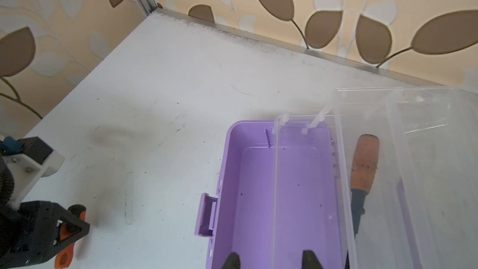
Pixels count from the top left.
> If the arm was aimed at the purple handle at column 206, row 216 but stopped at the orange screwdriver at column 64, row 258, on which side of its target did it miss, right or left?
Left
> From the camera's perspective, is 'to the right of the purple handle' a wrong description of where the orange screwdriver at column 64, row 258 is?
Yes
